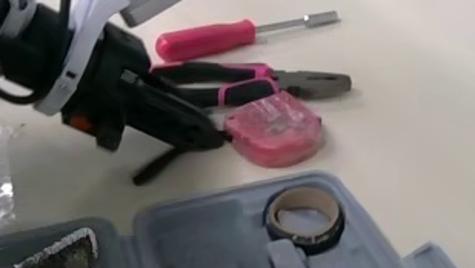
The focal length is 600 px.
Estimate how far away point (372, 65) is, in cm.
48.2
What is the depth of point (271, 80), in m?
0.435
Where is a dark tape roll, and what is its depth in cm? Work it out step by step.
Location: (302, 196)
Opposite edges: (270, 201), (341, 233)
Span in pixels = sqrt((341 - 270)**2 + (233 - 201)**2) = 78 px
Actual span ~ 4.4 cm
Distance = focal length * actual span / span in pixels = 600 * 4.4 / 78 = 33.8 cm
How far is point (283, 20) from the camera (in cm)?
53.7
